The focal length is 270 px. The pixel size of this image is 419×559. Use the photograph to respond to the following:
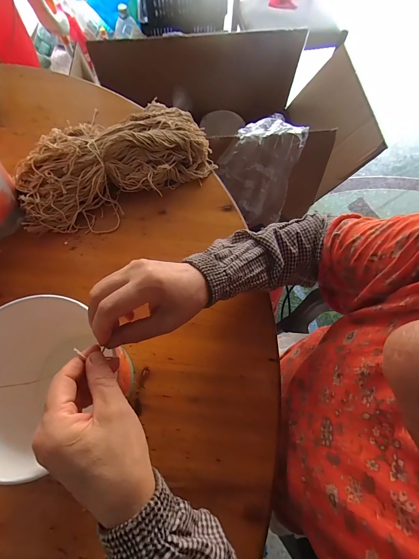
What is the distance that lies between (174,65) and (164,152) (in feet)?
2.113

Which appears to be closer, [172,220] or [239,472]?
[239,472]

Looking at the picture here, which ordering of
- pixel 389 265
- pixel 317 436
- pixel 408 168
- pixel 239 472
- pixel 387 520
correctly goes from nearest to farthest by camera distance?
pixel 387 520
pixel 389 265
pixel 317 436
pixel 239 472
pixel 408 168

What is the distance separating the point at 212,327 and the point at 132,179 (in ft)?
0.952

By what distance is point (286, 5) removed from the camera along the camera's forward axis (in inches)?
48.88

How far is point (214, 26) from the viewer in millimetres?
1731

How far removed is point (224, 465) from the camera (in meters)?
0.333

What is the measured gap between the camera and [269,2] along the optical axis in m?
1.230

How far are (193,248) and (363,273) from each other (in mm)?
262

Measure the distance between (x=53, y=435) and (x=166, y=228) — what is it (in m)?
0.361

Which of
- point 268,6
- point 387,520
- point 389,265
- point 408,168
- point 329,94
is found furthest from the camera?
point 408,168

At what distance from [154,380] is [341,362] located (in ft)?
0.797

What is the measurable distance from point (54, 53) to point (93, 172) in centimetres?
197.7

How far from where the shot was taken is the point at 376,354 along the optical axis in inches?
10.46

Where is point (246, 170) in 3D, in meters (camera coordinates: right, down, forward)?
(0.087, -0.262, 0.659)

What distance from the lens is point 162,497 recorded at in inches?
7.01

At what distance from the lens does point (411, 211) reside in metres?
1.463

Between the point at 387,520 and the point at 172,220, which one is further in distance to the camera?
the point at 172,220

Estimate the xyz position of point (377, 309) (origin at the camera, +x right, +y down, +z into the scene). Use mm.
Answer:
(174, 32, 281)

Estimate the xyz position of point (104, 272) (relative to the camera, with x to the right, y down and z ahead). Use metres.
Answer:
(-0.173, -0.011, 0.436)

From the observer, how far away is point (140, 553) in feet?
0.519

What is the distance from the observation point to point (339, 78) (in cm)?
101.3

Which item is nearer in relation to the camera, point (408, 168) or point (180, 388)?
point (180, 388)
